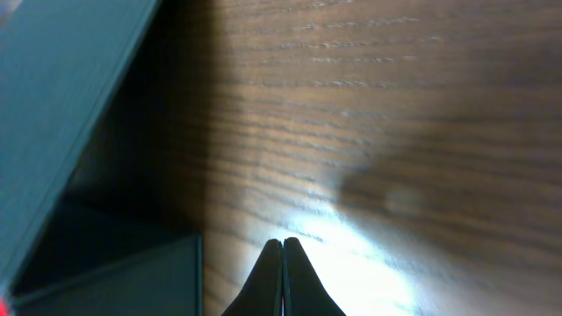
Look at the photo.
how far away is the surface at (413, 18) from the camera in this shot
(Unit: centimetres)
Around 10.2 centimetres.
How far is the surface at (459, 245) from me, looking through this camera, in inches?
It's roughly 3.9 inches from the lens.
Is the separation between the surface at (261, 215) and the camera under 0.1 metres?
no
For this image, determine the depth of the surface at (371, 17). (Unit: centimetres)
Roughly 10.9 centimetres from the viewpoint.
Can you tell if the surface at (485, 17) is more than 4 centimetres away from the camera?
yes
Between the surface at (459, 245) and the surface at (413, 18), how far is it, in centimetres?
The distance is about 8.2 centimetres.
